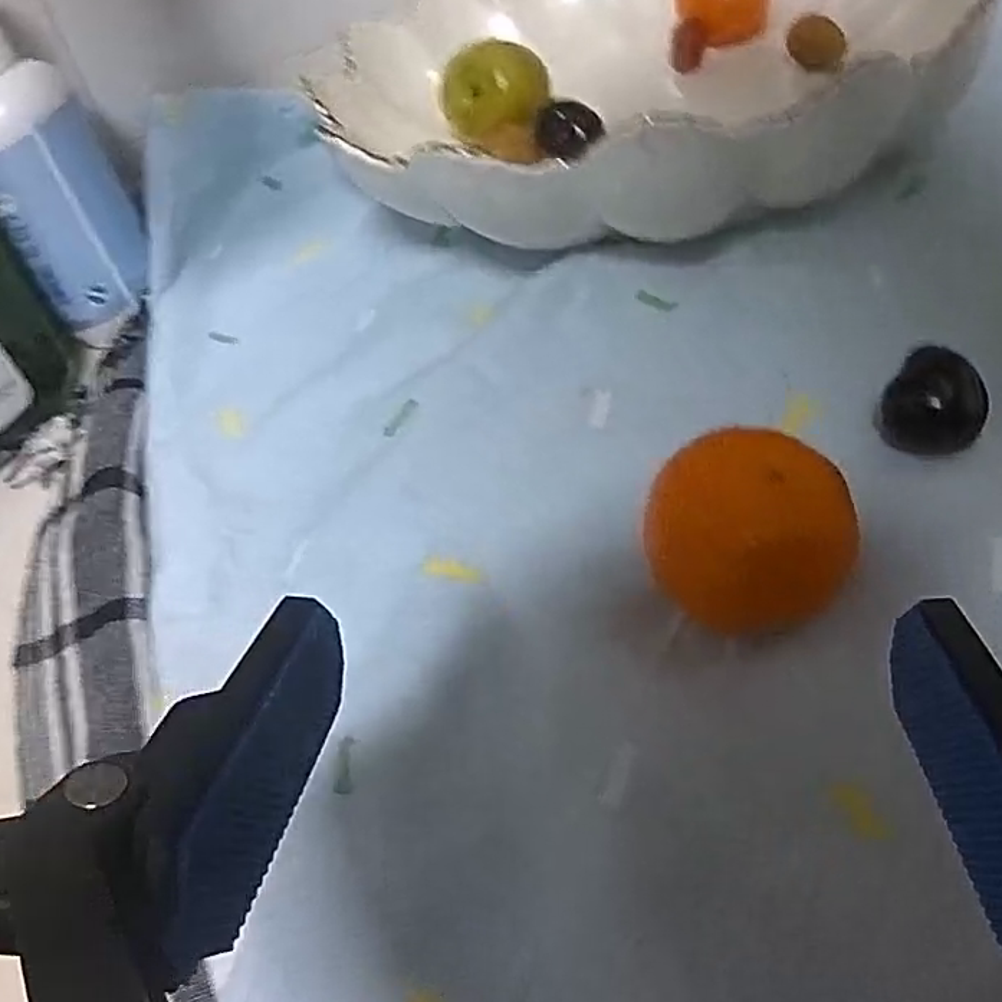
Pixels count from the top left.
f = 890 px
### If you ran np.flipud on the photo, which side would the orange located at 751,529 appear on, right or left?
Right

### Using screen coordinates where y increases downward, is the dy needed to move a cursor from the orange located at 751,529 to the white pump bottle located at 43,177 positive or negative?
Negative

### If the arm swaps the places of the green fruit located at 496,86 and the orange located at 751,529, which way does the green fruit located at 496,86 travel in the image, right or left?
Right

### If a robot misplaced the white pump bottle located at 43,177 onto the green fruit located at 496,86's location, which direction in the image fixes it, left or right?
Left

